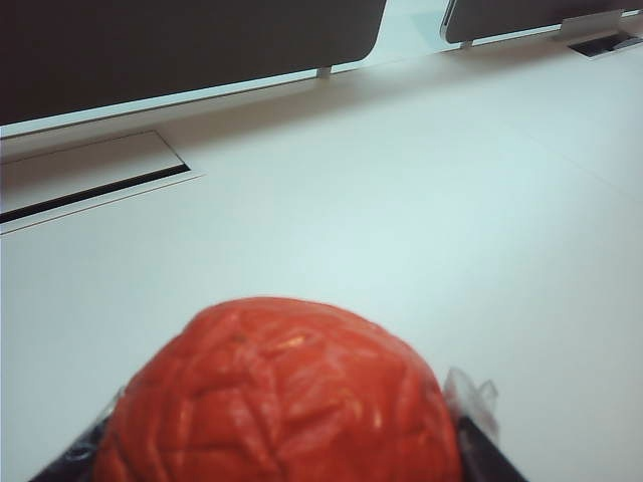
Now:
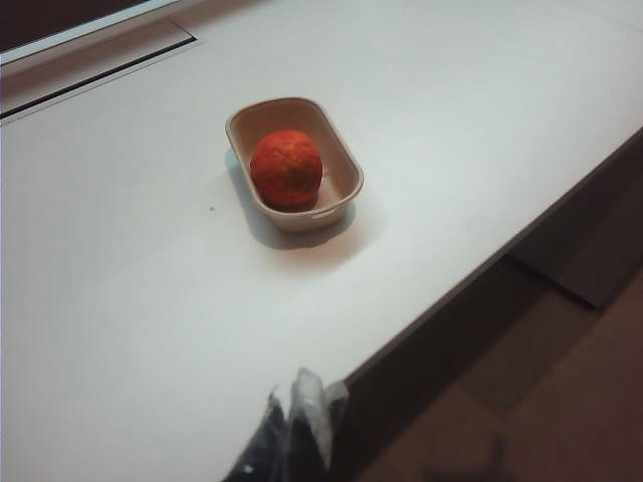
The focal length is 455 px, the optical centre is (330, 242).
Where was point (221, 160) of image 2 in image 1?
hidden
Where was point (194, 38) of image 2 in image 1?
[186, 167]
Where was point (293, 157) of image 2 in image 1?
out of view
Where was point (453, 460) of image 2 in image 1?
out of view
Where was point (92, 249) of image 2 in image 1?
out of view
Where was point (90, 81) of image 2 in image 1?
[20, 217]
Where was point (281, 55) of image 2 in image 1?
[301, 213]
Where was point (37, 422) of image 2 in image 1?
out of view
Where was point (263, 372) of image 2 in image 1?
out of view
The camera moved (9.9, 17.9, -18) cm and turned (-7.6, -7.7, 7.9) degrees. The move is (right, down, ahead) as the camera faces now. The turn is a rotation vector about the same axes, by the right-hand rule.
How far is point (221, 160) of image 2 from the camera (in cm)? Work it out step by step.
Same point in image 1: hidden, so can't triangulate
Depth by eye ≈ 53.8 cm
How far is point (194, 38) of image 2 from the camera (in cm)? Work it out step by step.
Same point in image 1: (186, 167)
Lens distortion: small
Corrected for the turn = (186, 167) rotated by (7.6, 7.7, -7.9) degrees = (235, 124)
Shift in y = 124 - 38 = 86 px
Pixels from centre = 124 - 242 = -118 px
Depth = (focal length · move down - pixels from centre · move ahead) / shift = (455 · 17.9 - (-118) · (-18)) / 86 = (8144.5 - 2124) / 86 = 6020.5 / 86 = 70.0 cm
